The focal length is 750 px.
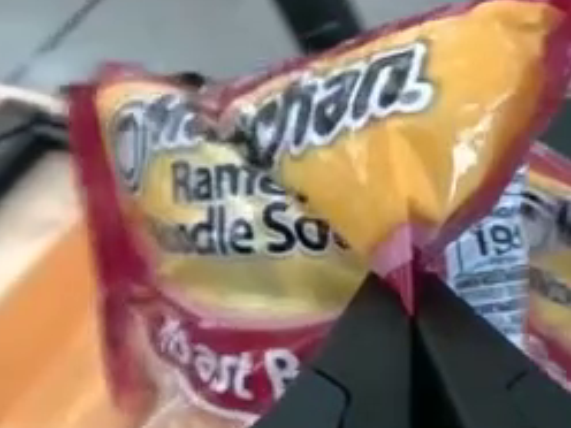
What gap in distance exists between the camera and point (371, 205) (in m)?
0.104

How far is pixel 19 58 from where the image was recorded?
104.99 inches

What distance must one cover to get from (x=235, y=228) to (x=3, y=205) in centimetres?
46.5

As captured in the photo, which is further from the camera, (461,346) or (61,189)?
(61,189)

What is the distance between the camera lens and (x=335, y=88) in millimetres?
112

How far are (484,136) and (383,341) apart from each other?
0.115 feet

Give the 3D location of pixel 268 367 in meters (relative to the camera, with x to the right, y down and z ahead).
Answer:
(-0.003, 0.024, 0.120)

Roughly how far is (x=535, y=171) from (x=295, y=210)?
111 millimetres

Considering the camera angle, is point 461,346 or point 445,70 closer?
point 461,346

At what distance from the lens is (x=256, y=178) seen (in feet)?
0.392

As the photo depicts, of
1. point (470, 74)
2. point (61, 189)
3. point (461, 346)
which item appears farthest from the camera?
point (61, 189)

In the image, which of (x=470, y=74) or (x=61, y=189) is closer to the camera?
(x=470, y=74)

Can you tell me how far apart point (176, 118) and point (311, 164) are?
35 millimetres

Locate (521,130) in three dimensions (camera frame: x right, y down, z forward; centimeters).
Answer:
(3.3, -1.2, 10.2)

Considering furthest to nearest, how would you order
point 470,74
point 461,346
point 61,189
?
point 61,189
point 470,74
point 461,346

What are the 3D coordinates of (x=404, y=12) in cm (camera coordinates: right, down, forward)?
(31.9, -53.8, 196.4)

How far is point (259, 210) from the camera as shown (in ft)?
0.389

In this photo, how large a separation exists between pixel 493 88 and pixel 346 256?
0.104 feet

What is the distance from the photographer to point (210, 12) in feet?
7.655

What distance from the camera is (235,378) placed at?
0.408 ft

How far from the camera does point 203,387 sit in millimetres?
130

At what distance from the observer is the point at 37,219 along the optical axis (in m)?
0.514

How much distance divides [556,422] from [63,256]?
368mm
